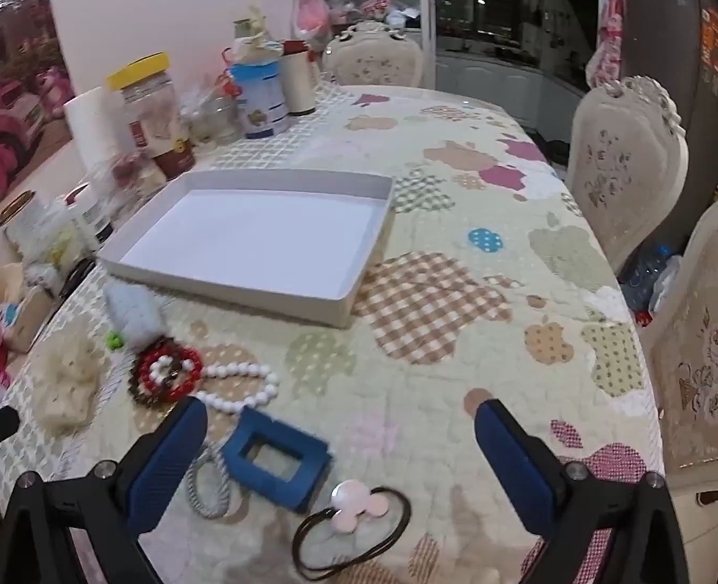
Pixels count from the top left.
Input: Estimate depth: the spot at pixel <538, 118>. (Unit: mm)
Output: 2575 mm.
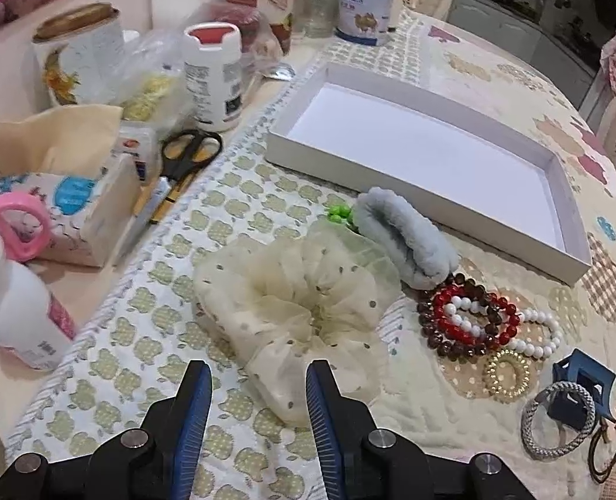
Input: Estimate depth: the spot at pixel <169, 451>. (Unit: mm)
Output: 68 mm.
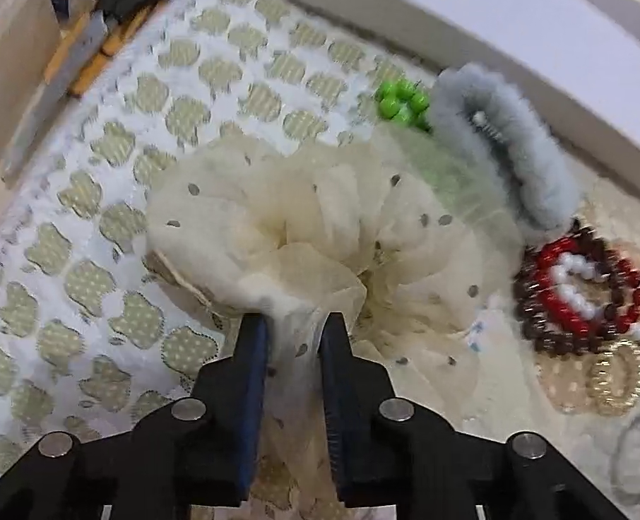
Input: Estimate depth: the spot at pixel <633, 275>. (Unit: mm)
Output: 186 mm.
